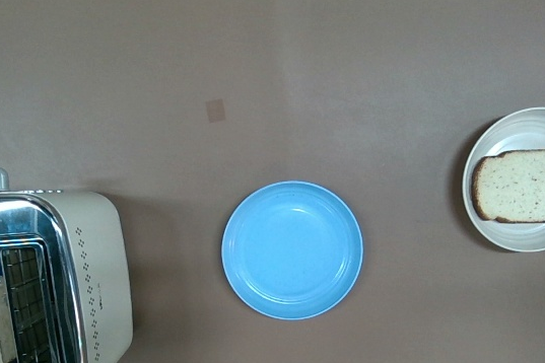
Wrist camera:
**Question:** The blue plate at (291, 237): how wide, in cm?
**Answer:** 20.0 centimeters or so.

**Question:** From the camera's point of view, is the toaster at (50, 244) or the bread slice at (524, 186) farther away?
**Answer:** That's the bread slice.

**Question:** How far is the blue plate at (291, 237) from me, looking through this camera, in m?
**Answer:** Its depth is about 0.569 meters.

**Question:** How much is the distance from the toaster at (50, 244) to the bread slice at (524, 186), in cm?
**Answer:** About 61.0 centimeters.

